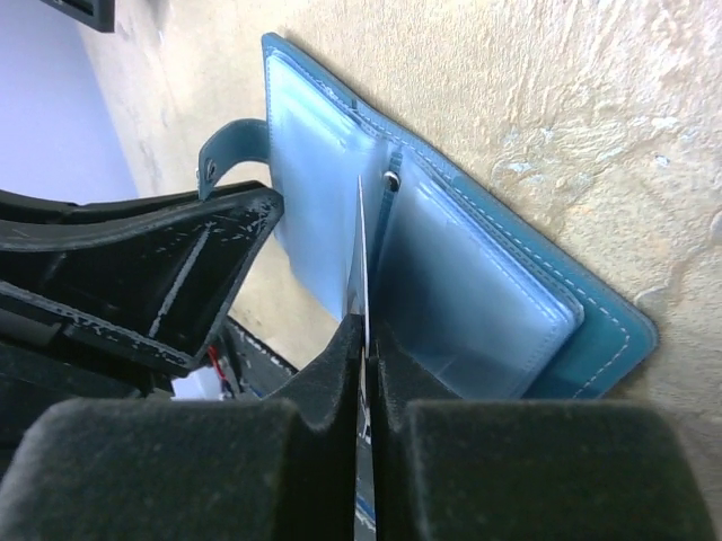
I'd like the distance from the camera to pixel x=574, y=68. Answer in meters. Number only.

0.082

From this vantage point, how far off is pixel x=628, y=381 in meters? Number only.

0.095

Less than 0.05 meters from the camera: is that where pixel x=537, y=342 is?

no

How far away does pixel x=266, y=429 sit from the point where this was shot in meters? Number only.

0.033

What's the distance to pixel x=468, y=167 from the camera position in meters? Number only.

0.112

